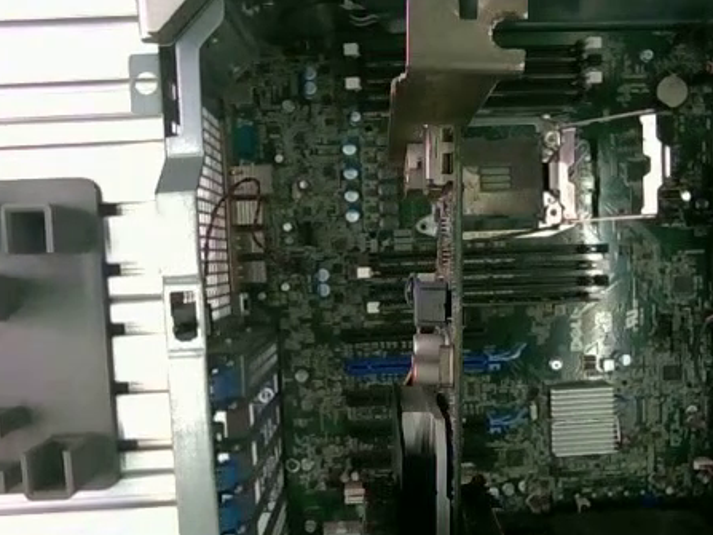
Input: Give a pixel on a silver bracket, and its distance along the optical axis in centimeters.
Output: (456, 48), 13 cm
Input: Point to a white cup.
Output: There isn't a white cup in this view.
